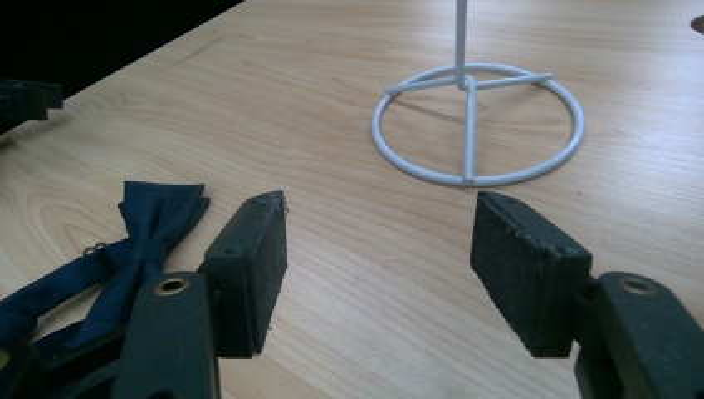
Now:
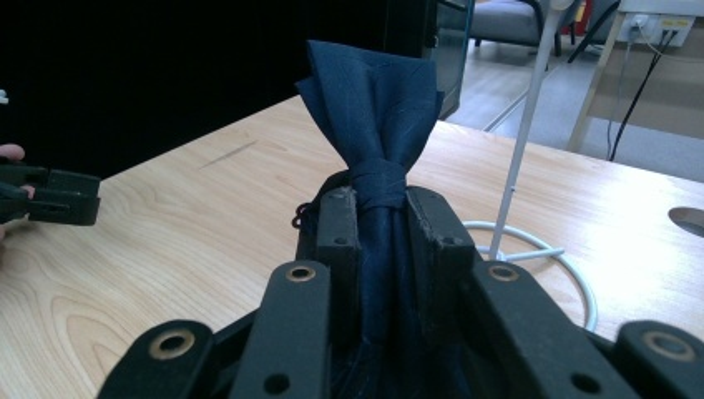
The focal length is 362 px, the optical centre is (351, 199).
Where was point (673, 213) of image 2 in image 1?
[697, 22]
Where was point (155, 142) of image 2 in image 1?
hidden
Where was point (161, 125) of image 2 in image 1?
hidden
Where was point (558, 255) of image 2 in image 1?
[544, 81]
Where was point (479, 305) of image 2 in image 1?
on the gripper
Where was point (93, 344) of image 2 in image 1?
[65, 226]
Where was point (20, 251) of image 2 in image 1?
[1, 164]
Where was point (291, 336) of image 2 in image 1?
on the gripper
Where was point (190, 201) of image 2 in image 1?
[156, 98]
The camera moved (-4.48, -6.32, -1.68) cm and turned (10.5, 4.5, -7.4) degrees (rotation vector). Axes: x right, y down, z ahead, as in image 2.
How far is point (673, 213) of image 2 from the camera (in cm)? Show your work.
In image 1: (697, 22)
Lens distortion: small
Without the rotation = (697, 22) rotated by (-10.5, -4.5, 7.4) degrees = (643, 144)
Parallax in y = 144 - 213 = -69 px
Pixels from centre = 144 - 199 = -55 px
Depth = (focal length * move down - pixels from centre * move ahead) / parallax = (362 * (-6.32) - (-55) * (-1.68)) / (-69) = (-2287.84 - 92.4) / (-69) = -2380.24 / (-69) = 34.5 cm
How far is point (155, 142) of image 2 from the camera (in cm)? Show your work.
In image 1: hidden, so can't triangulate
Depth by eye ≈ 110.2 cm
